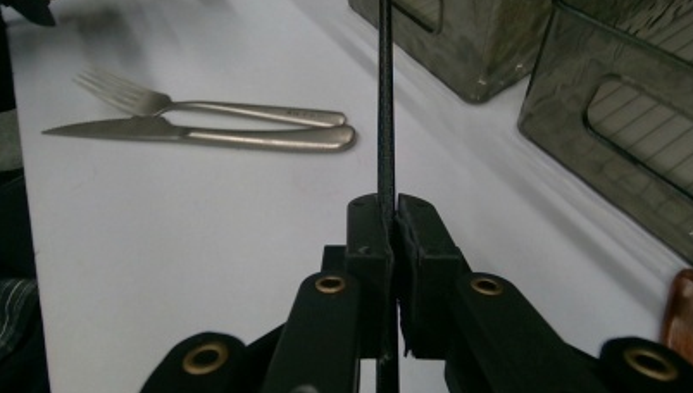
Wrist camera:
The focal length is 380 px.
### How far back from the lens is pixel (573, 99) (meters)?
0.165 m

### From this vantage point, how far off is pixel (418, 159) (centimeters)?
20.6 cm

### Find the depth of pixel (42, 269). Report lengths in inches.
8.3 in

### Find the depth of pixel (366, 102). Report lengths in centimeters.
23.7 cm

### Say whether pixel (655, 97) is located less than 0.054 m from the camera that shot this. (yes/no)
no

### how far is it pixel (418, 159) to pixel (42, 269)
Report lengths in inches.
8.6 in

